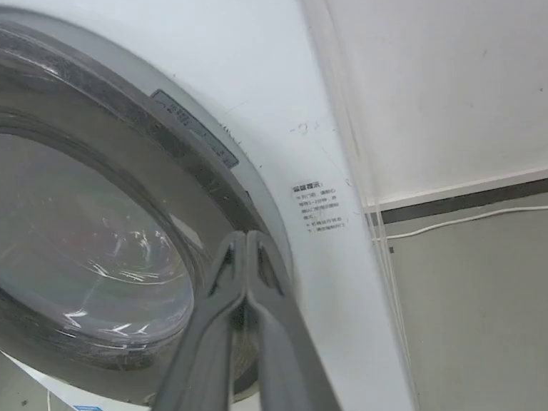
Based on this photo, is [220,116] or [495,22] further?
[495,22]

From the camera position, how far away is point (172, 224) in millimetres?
240

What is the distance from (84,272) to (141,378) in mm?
149

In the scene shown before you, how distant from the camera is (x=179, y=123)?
0.208 m

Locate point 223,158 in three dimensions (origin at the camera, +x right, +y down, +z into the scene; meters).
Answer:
(-0.033, -0.031, 0.229)

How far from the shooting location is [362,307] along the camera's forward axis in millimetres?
327

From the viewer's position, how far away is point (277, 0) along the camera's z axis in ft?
0.638

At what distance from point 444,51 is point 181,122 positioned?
0.647 metres

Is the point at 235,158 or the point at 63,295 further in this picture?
the point at 63,295

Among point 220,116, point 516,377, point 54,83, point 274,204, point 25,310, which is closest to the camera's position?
point 54,83

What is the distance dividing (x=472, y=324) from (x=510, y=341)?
62 millimetres

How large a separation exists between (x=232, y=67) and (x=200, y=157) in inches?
2.34

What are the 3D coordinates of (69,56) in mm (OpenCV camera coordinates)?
(-115, -85, 190)

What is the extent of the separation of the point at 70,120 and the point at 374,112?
0.671 metres

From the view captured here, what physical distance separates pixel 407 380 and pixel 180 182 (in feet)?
1.127

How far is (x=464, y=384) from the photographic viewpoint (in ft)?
1.878

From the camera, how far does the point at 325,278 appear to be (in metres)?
0.311

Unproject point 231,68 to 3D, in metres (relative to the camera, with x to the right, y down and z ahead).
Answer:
(-0.027, -0.085, 0.218)

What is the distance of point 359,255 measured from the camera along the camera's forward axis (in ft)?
0.951

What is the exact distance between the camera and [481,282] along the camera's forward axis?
71.3 cm

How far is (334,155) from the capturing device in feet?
0.795

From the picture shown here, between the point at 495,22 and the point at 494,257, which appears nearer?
the point at 495,22

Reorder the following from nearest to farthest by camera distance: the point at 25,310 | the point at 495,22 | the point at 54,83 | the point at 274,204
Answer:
1. the point at 54,83
2. the point at 274,204
3. the point at 25,310
4. the point at 495,22
